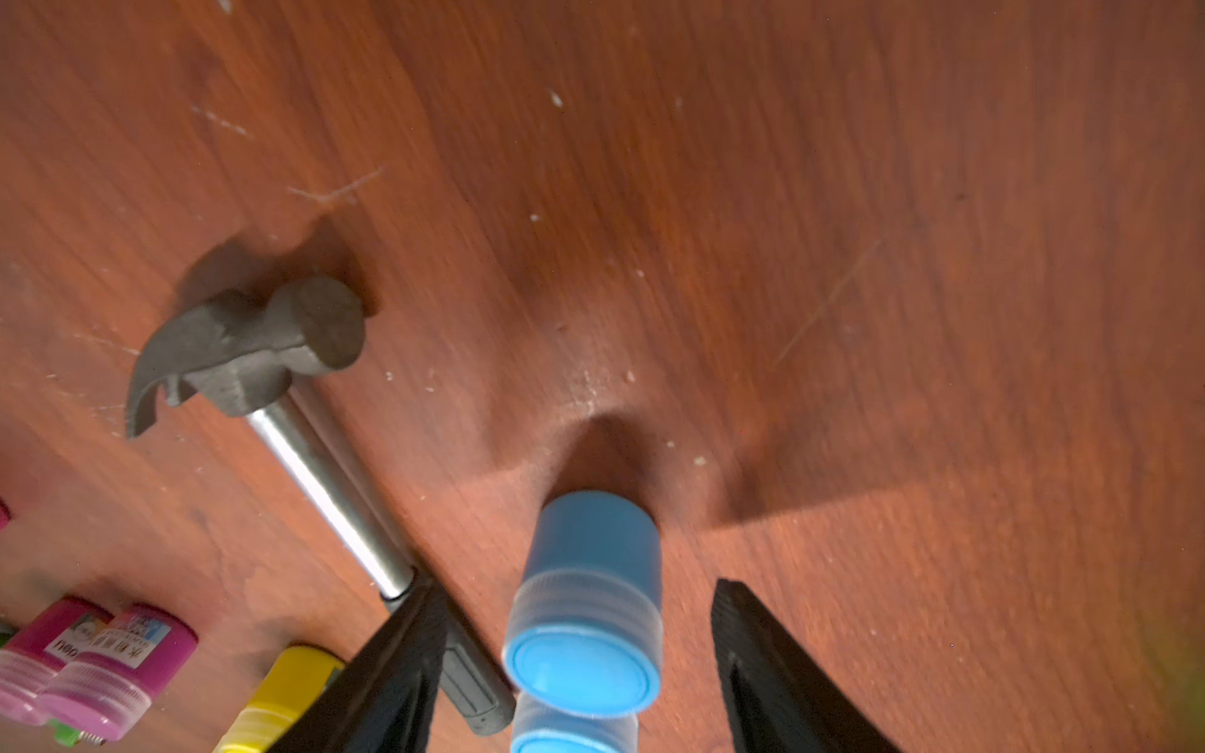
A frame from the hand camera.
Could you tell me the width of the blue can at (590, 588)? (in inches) Around 1 in.
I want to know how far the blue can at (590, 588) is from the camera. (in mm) Around 82 mm.
